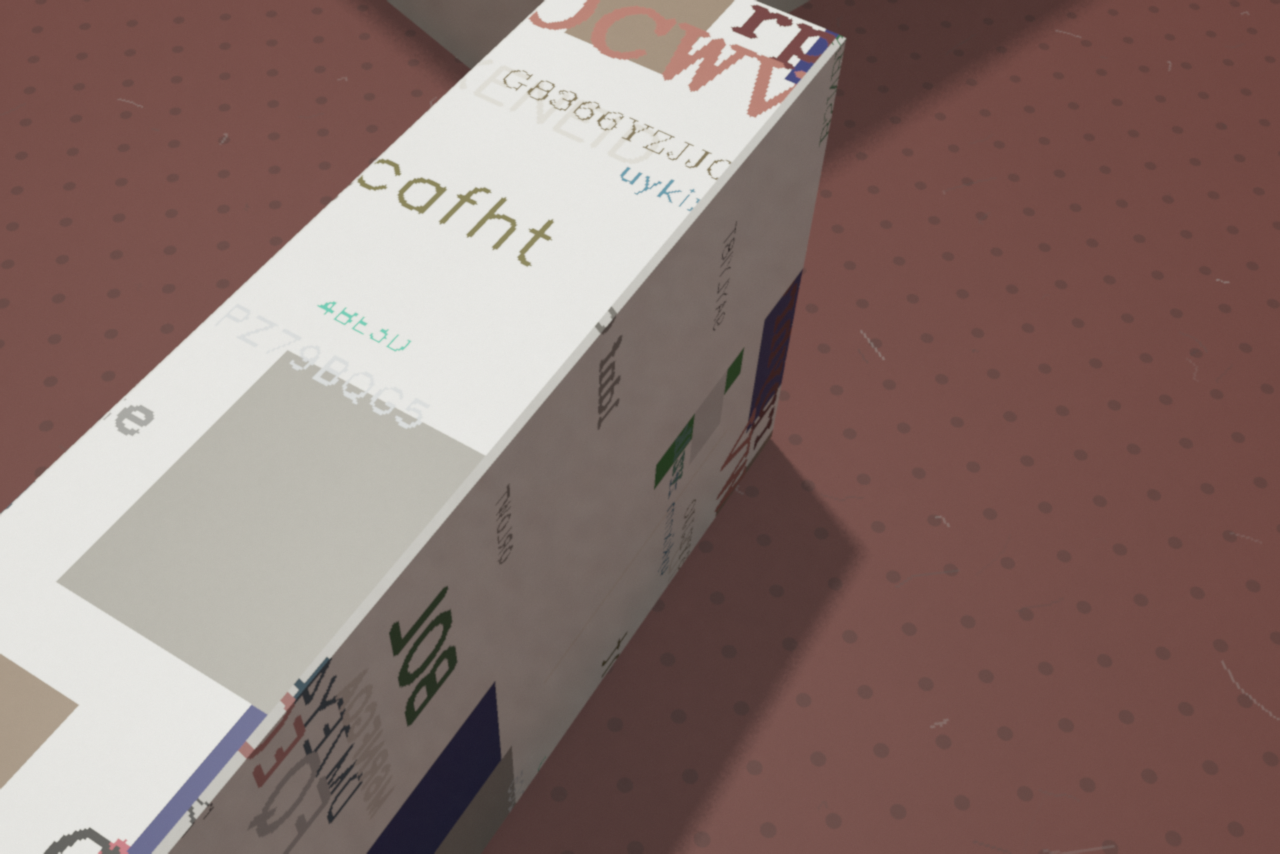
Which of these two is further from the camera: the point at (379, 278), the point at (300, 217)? the point at (300, 217)
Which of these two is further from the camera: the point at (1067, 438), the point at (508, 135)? the point at (1067, 438)
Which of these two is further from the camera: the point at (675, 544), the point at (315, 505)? the point at (675, 544)
